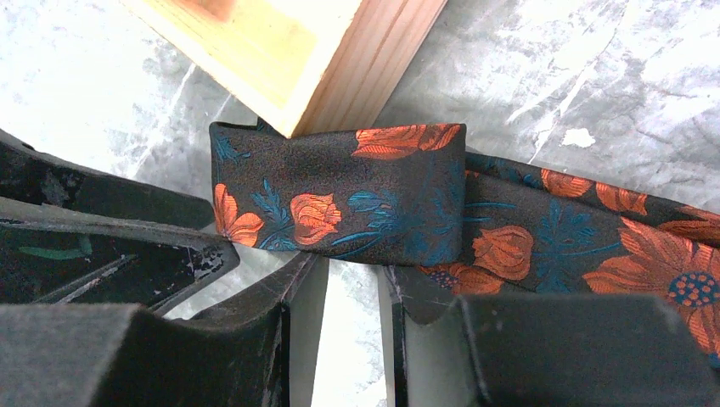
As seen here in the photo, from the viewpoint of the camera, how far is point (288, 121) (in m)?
0.11

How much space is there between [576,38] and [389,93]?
6.5 cm

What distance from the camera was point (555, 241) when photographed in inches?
4.36

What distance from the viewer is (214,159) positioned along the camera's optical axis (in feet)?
0.45

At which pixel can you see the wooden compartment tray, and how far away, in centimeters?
(340, 59), 10.4 centimeters

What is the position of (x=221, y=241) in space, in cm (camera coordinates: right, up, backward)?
(-5.7, -1.5, -14.3)

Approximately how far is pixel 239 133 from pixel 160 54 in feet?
0.39

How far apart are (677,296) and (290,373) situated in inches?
4.08

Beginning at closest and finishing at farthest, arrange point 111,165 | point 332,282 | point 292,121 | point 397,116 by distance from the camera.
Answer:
point 292,121 → point 397,116 → point 332,282 → point 111,165

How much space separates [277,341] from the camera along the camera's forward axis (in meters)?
0.07

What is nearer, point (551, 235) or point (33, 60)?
point (551, 235)

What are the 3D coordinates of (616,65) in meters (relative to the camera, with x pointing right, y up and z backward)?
(0.076, 0.042, -0.111)

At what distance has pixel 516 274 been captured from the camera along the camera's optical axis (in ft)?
0.38

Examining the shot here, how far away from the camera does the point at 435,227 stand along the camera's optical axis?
106mm

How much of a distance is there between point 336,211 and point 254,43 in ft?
0.33

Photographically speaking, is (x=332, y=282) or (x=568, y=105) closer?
(x=568, y=105)

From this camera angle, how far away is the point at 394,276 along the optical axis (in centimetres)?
9.9

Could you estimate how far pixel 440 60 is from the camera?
13.5 centimetres
